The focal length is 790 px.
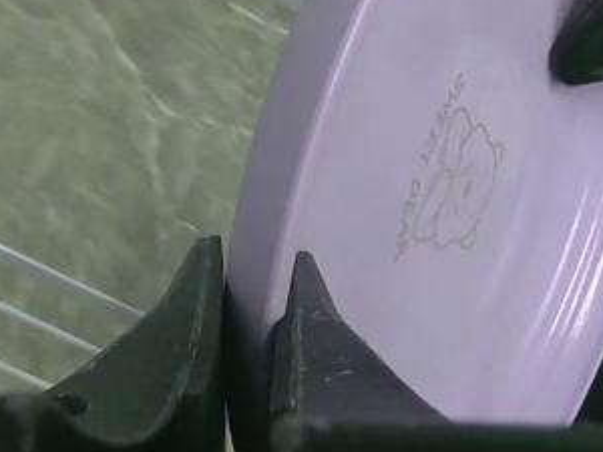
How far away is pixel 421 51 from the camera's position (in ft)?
0.57

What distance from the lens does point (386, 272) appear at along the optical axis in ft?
0.59

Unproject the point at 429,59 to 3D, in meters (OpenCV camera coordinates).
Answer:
(0.029, -0.038, 0.178)

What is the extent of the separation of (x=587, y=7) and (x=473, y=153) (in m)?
0.05

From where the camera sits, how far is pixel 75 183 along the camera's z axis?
0.46 m

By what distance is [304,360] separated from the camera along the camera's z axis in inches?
3.62

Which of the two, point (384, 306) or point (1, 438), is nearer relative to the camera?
point (1, 438)

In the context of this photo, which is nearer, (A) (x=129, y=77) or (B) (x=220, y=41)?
(A) (x=129, y=77)

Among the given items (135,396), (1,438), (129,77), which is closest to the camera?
(1,438)

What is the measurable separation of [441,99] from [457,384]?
78 millimetres

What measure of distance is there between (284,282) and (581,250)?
0.17 metres

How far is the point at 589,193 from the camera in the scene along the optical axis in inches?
9.83

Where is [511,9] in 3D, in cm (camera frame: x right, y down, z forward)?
(5.4, -5.6, 19.8)

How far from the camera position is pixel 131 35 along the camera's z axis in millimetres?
547

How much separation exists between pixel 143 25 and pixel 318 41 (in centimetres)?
47.5

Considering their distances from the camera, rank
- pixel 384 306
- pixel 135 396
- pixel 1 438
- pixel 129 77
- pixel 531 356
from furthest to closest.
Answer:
pixel 129 77 > pixel 531 356 > pixel 384 306 > pixel 135 396 > pixel 1 438

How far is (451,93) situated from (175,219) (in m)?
0.32

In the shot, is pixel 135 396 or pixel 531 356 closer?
pixel 135 396

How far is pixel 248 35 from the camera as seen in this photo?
0.61 m

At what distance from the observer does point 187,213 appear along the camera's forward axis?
493 mm

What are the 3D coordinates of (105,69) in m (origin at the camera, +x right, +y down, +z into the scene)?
(-0.131, -0.105, 0.518)

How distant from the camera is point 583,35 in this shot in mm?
206

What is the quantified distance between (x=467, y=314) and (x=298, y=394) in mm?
146
